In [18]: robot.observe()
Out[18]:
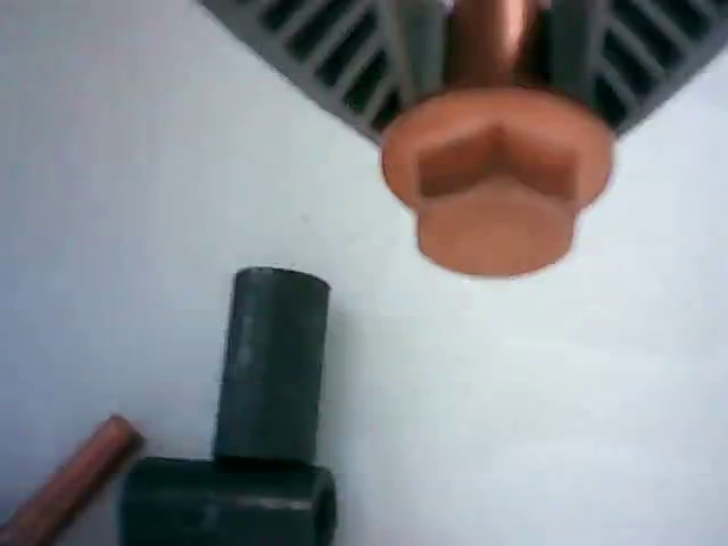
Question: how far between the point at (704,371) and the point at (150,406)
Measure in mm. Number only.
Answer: 254

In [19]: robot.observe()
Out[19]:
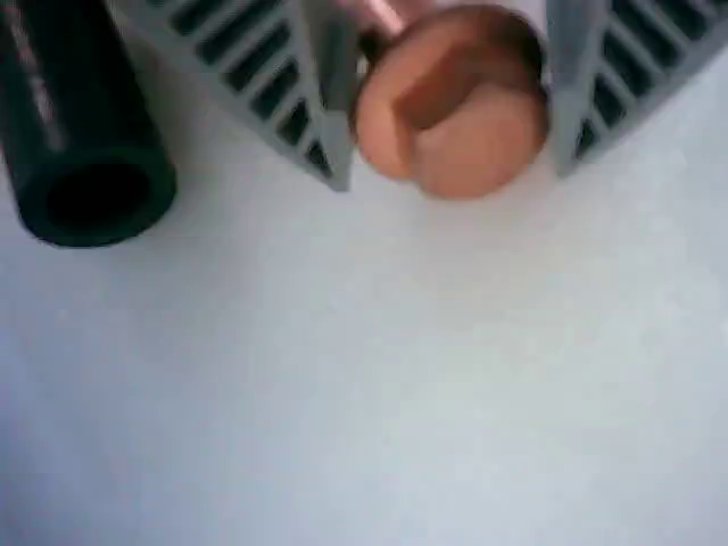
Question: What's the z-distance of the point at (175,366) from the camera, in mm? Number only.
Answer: 124

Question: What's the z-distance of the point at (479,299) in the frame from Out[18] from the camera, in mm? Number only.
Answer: 228

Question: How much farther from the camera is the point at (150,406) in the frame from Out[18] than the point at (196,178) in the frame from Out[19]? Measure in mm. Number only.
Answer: 112

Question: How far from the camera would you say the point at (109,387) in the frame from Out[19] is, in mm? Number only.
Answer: 119

